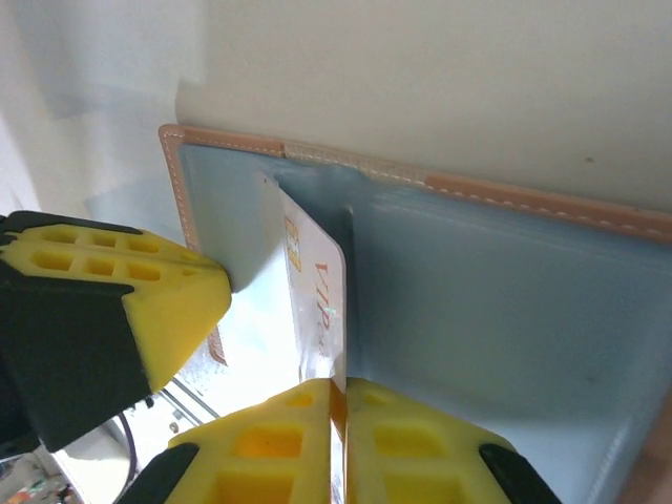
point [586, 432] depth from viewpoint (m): 0.08
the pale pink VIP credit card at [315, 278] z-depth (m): 0.10
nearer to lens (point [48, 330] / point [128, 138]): point [48, 330]
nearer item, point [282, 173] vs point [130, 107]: point [282, 173]
